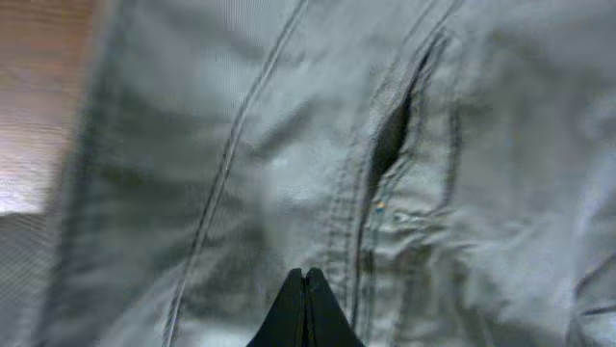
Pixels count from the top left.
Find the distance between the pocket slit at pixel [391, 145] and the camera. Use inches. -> 6.1in
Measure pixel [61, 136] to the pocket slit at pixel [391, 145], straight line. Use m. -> 0.140m
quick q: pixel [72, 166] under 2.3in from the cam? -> no
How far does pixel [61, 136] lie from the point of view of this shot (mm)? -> 116mm
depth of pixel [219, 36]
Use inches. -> 4.6in
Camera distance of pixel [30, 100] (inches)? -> 4.3in
